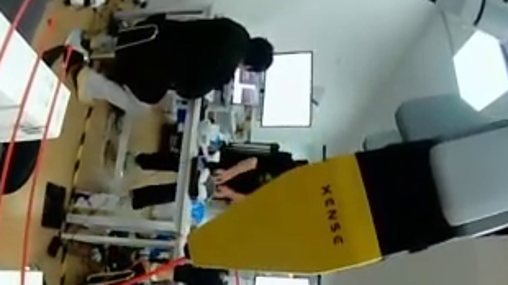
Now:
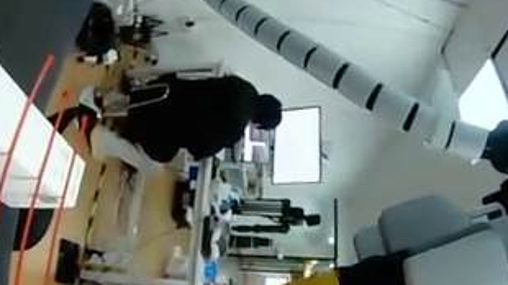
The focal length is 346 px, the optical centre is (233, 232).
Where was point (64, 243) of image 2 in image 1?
[50, 186]
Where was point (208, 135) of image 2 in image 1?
[198, 74]
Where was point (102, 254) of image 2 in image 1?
[88, 197]
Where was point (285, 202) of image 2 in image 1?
[274, 146]
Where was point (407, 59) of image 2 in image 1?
[405, 10]
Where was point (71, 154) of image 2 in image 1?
[56, 82]
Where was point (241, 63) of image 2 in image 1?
[233, 5]
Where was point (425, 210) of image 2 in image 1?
[447, 105]
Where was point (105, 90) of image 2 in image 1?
[93, 33]
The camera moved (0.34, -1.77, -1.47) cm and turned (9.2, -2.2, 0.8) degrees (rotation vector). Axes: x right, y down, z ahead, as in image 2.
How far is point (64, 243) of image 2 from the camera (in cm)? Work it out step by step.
Same point in image 1: (50, 186)
Lens distortion: too large to triangulate
Estimated depth ≈ 175.8 cm
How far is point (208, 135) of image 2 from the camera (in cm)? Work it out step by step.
Same point in image 1: (198, 74)
Lens distortion: too large to triangulate
Estimated depth ≈ 175.7 cm
